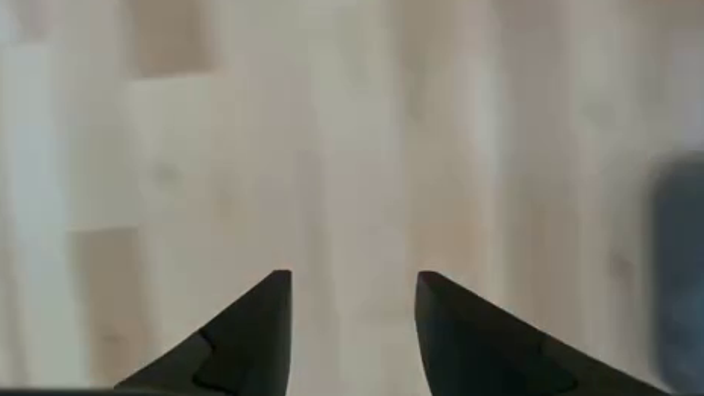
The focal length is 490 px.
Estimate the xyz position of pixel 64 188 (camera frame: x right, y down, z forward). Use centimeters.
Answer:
(-15.1, -0.5, 24.5)

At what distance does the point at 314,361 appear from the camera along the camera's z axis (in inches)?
9.99

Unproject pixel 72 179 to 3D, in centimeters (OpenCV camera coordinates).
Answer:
(-14.7, -1.0, 24.5)

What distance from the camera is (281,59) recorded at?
24.3 centimetres

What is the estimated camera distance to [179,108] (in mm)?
244

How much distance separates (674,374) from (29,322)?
0.335 m

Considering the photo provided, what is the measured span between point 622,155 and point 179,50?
22.4 centimetres

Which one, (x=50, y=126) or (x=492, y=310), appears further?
(x=50, y=126)

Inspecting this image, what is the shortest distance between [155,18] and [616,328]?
0.915ft

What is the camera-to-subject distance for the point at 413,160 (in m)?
0.248

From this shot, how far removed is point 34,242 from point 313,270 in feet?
0.492

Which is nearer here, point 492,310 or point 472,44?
point 492,310

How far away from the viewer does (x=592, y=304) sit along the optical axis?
255mm

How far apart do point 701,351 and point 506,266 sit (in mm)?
105

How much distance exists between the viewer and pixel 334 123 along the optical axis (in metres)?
0.246

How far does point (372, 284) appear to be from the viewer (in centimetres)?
25.2

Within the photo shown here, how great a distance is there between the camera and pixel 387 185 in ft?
0.816

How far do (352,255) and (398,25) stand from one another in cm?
11.6

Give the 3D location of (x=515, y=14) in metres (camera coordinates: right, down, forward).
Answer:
(0.078, -0.088, 0.244)

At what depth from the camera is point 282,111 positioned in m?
0.245

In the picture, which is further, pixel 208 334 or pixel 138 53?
pixel 138 53
